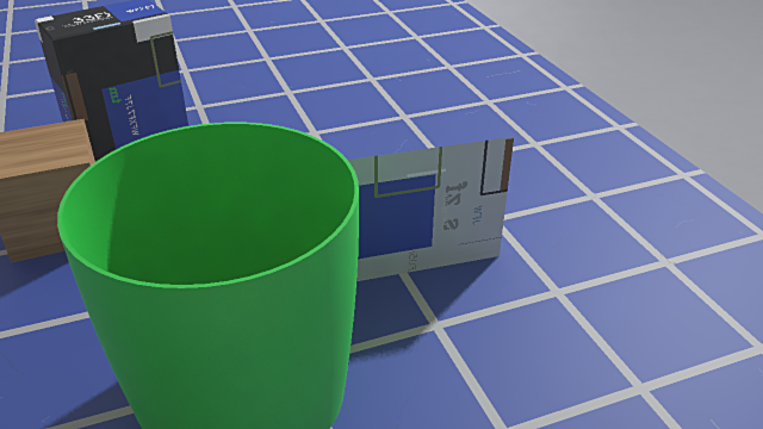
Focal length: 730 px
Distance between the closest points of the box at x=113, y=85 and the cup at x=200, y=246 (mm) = 141
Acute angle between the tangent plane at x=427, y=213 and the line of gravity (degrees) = 0
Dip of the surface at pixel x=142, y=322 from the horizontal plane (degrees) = 88
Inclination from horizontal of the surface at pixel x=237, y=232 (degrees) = 86
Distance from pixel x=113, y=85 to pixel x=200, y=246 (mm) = 146
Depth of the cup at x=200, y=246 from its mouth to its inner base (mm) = 84
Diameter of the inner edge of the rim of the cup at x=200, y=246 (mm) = 84
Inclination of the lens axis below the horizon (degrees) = 35
